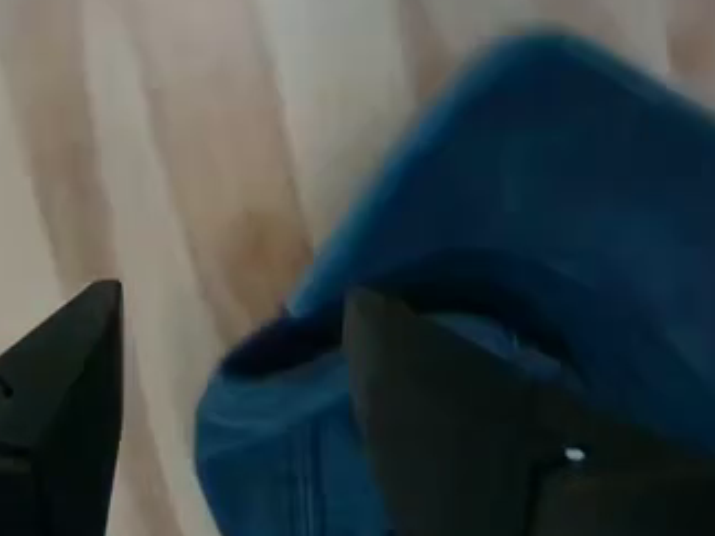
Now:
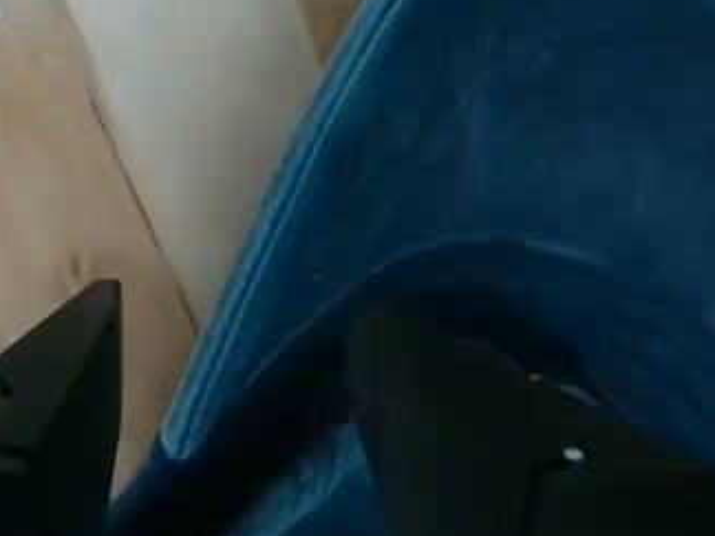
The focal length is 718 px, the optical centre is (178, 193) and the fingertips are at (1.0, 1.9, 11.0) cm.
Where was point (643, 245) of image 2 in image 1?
[621, 277]
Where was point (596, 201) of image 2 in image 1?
[588, 240]
